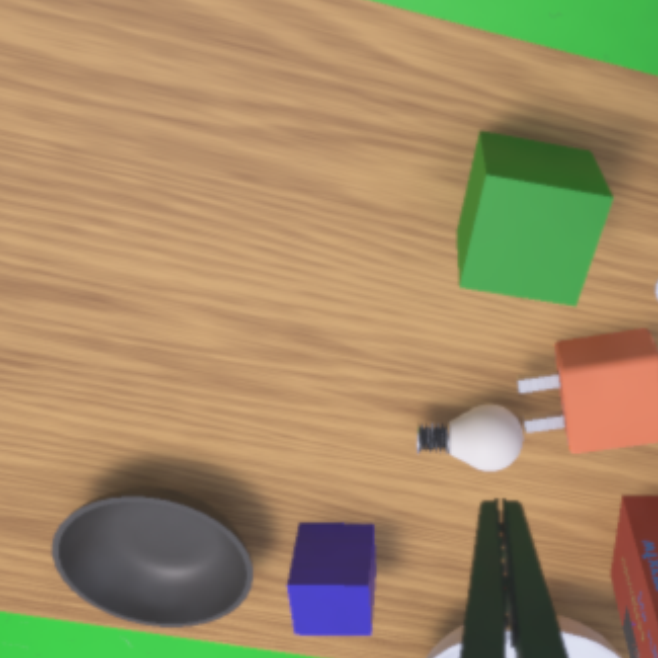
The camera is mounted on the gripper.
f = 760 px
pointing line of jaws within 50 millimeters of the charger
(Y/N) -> N
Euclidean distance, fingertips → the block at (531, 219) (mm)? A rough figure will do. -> around 114 millimeters
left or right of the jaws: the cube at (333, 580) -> left
